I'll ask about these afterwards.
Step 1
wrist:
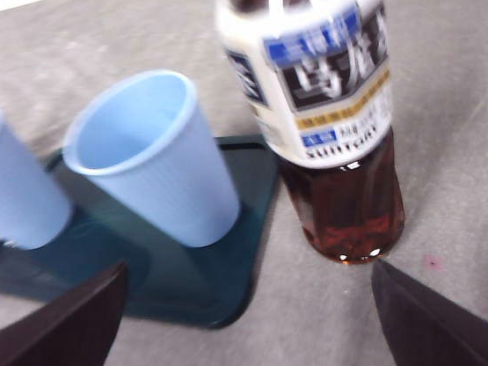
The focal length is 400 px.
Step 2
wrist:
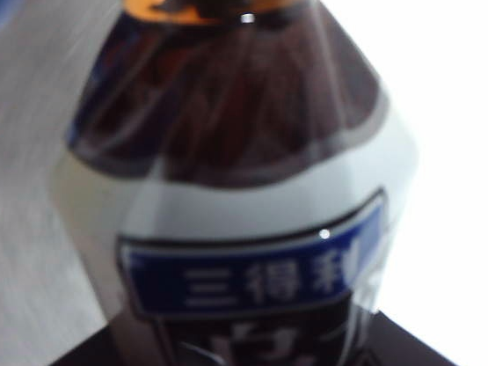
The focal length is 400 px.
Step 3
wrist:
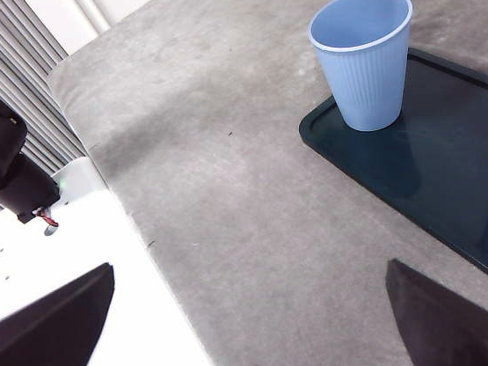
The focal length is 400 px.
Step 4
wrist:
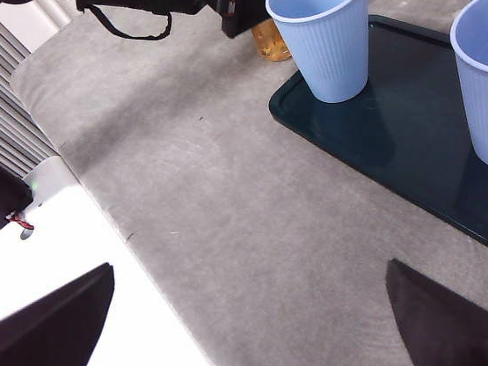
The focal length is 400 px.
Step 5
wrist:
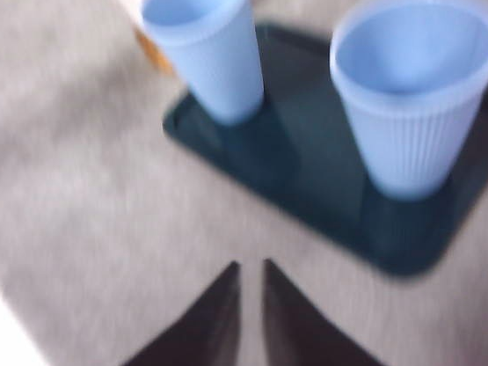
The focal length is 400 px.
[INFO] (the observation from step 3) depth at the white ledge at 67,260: 17.2 in.
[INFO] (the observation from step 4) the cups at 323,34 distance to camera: 12.2 in.
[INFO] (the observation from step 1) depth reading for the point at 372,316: 8.9 in.
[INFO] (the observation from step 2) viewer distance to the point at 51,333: 13.8 in.
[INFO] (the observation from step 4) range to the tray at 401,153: 12.9 in.
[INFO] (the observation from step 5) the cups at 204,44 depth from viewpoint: 10.8 in.
